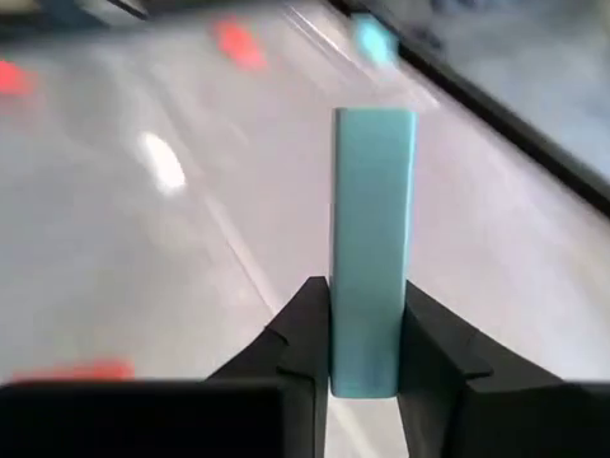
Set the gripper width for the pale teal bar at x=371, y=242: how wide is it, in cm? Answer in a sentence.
My estimate is 1.5 cm.

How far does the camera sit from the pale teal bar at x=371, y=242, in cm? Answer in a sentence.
It's about 8.1 cm away.

